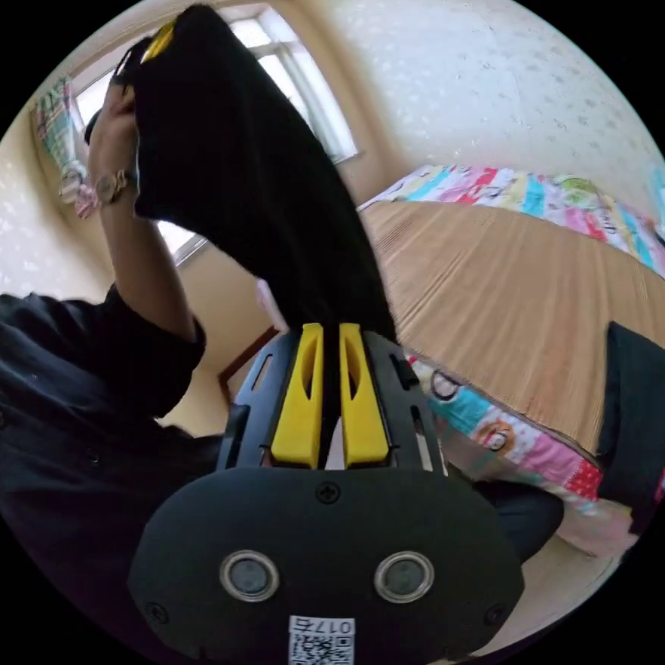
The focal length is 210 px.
Operator: distance camera the spot at (390, 194)
A) 1275 millimetres B) 2677 millimetres C) 607 millimetres D) 289 millimetres
Robot: A) 1275 millimetres
Operator: How far is the spot at (206, 274) from me, looking through this camera?
A) 1431 millimetres B) 761 millimetres
Robot: A) 1431 millimetres
Operator: depth of the spot at (445, 194)
A) 514 millimetres B) 1833 millimetres C) 971 millimetres D) 3460 millimetres
Robot: C) 971 millimetres
Operator: Find the distance between the spot at (507, 230) and the camera.
A) 417 millimetres B) 1311 millimetres C) 895 millimetres D) 611 millimetres
Robot: D) 611 millimetres
